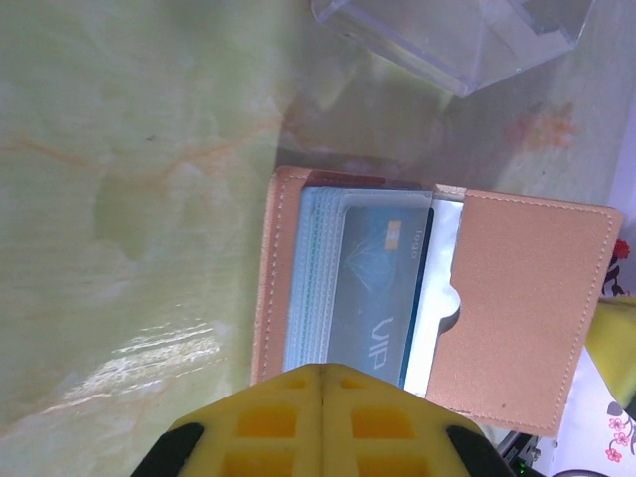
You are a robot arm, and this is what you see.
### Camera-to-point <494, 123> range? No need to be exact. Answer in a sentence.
It's 0.23 metres away.

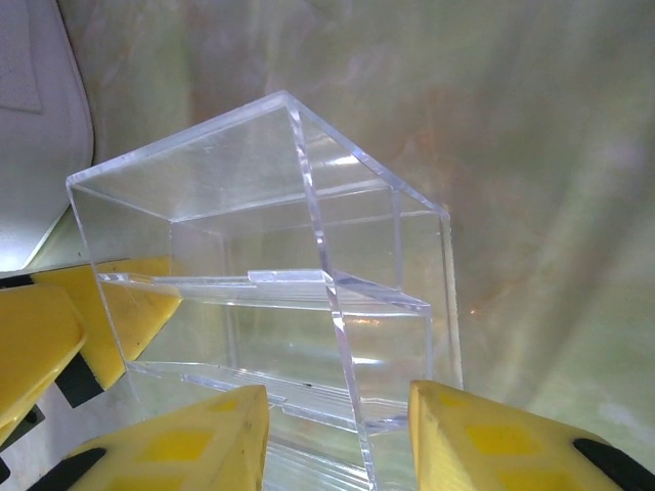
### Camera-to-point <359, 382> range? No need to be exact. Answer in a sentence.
It's 0.14 metres away.

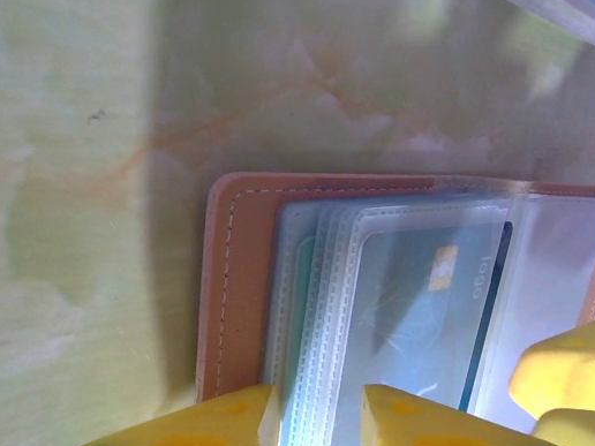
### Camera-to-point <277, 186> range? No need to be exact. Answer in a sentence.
It's 0.08 metres away.

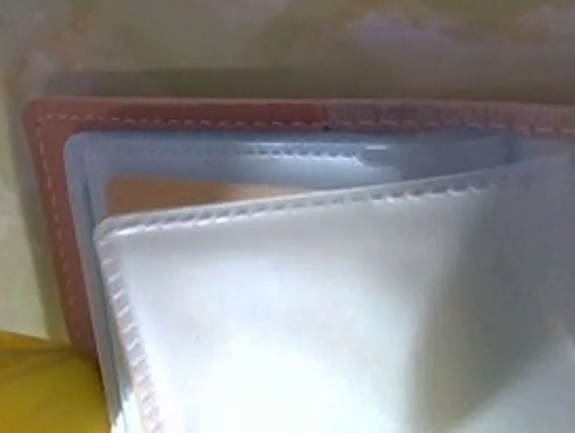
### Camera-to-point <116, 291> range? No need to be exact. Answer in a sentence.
It's 0.14 metres away.

